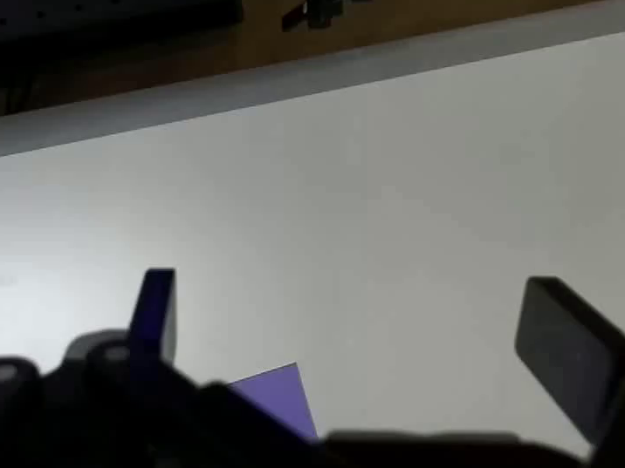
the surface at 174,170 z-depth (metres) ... 0.603
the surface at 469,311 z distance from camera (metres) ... 0.721
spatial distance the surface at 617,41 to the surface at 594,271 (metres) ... 0.248
